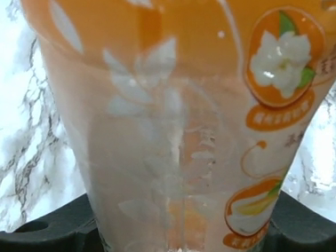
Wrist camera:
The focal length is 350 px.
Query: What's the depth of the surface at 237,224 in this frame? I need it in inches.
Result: 2.4 inches
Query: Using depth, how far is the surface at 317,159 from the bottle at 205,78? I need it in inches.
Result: 10.3 inches
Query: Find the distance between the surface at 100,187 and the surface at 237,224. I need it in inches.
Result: 1.0 inches
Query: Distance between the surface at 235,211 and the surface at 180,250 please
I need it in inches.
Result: 0.5 inches
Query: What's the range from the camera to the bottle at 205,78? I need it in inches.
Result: 1.8 inches
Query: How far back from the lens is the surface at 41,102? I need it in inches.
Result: 13.0 inches
